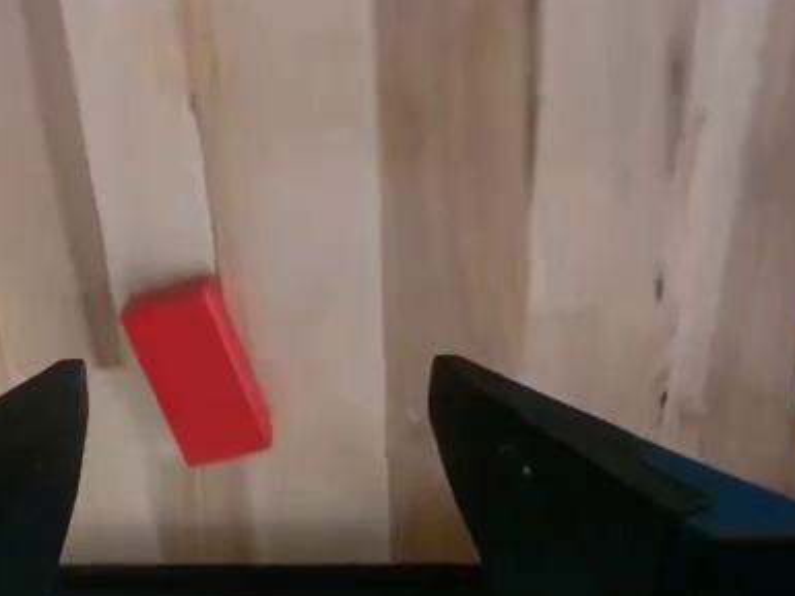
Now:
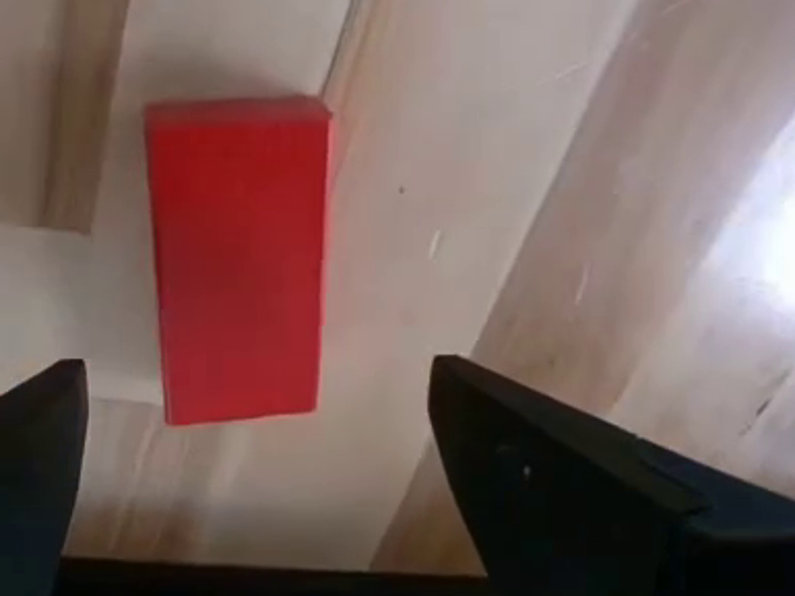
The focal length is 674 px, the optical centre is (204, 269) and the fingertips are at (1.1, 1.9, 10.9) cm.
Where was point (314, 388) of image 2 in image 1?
[264, 434]
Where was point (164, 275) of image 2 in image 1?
[153, 383]
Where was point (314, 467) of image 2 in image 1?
[315, 488]
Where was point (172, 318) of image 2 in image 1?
[166, 405]
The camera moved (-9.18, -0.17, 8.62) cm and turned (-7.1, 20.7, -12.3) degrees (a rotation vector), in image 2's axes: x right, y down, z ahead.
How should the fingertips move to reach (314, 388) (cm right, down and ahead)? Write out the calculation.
In image 1: (264, 434)
Lens distortion: small
Corrected for the turn = (264, 434) rotated by (7.1, -20.7, 12.3) degrees = (-10, 335)
Parallax in x = -10 - 314 = -324 px
Pixels from centre = -10 - 204 = -214 px
Depth = (focal length · move right - pixels from centre · move ahead) / parallax = (674 · (-9.18) - (-214) · 8.62) / (-324) = (-6187.32 - (-1844.68)) / (-324) = -4342.64 / (-324) = 13.4 cm
Right of the camera = (x - centre x) · depth / focal length = (314 - 204) · 13.4 / 674 = 2.2 cm
Down from the camera = (y - centre y) · depth / focal length = (388 - 269) · 13.4 / 674 = 2.4 cm
From the fingertips = (right, down, depth) - fingertips = (2.2, 2.4, 13.4) - (1.1, 1.9, 10.9) = (1.1, 0.5, 2.5) cm
Between the fingers? no
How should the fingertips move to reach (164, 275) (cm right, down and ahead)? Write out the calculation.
In image 1: (153, 383)
Lens distortion: small
Corrected for the turn = (153, 383) rotated by (7.1, -20.7, 12.3) degrees = (-124, 263)
Parallax in x = -124 - 164 = -288 px
Pixels from centre = -124 - 204 = -328 px
Depth = (focal length · move right - pixels from centre · move ahead) / parallax = (674 · (-9.18) - (-328) · 8.62) / (-288) = (-6187.32 - (-2827.36)) / (-288) = -3359.96 / (-288) = 11.7 cm
Right of the camera = (x - centre x) · depth / focal length = (164 - 204) · 11.7 / 674 = -0.7 cm
Down from the camera = (y - centre y) · depth / focal length = (275 - 269) · 11.7 / 674 = 0.1 cm
From the fingertips = (right, down, depth) - fingertips = (-0.7, 0.1, 11.7) - (1.1, 1.9, 10.9) = (-1.8, -1.8, 0.8) cm
Between the fingers? maybe
